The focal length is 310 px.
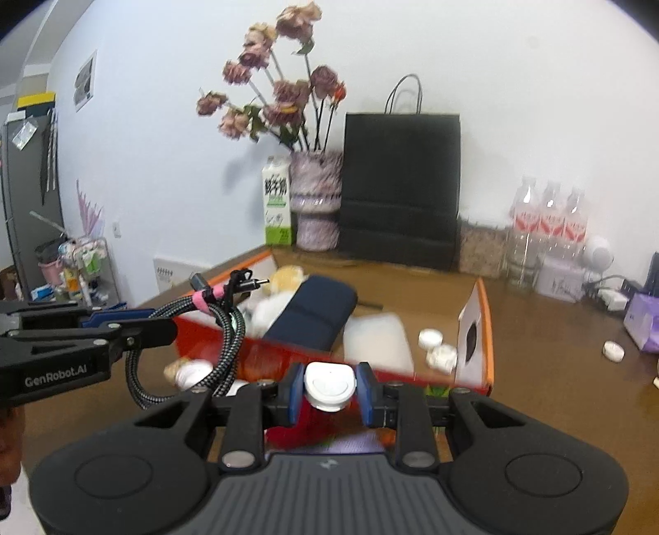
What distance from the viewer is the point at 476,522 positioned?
0.036 metres

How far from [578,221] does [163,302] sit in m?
0.859

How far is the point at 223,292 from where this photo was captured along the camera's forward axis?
7.39 inches

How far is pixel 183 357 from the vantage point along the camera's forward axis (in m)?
0.333

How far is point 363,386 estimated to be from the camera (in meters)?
0.107

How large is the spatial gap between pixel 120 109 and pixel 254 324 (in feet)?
4.970

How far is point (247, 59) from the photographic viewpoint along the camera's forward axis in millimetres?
450

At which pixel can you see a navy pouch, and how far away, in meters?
[312, 314], 0.340 meters

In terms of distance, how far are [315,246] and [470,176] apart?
40.9 centimetres

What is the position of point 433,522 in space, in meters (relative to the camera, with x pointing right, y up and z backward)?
(0.017, -0.037, -0.038)

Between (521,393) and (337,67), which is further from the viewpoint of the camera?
(337,67)

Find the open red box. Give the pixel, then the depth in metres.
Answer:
(486, 329), 0.271 metres

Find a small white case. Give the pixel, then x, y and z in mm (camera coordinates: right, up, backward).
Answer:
[329,384], at (-1, -33, -114)

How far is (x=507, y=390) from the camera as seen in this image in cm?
28.9

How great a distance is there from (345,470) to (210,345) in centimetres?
27.5

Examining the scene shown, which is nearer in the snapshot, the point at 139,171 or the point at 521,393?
the point at 521,393

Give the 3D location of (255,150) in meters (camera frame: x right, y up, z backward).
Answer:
(-0.230, 0.446, -0.832)

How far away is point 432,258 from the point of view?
61.5cm

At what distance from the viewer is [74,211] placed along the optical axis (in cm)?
160.0

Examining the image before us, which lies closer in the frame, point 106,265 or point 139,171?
point 139,171
